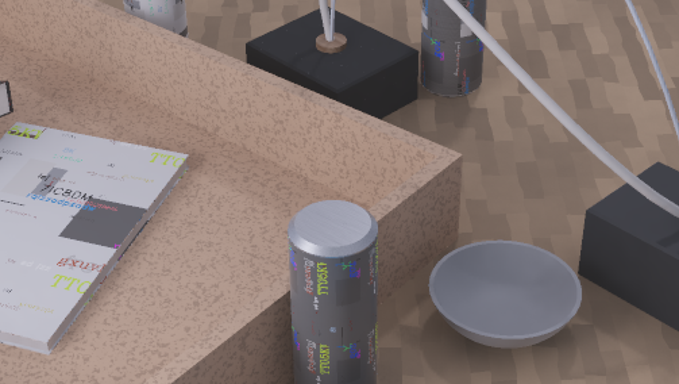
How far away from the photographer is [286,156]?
1.029 metres

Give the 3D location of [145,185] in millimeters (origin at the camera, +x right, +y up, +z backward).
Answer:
(-149, 5, -998)

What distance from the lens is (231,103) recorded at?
104.2cm

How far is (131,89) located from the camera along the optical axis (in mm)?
1123

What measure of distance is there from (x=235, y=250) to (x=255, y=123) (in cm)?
12.8

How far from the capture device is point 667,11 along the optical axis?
123.8 cm

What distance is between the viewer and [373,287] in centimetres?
77.5

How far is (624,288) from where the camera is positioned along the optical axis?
2.952 ft

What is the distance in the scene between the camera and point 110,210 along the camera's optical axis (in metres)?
0.973

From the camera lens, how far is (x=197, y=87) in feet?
3.480

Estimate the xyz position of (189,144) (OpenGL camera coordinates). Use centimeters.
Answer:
(-12.3, 3.9, -106.5)

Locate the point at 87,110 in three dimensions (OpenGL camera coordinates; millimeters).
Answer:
(-215, 70, -1108)

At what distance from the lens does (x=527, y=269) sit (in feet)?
2.988
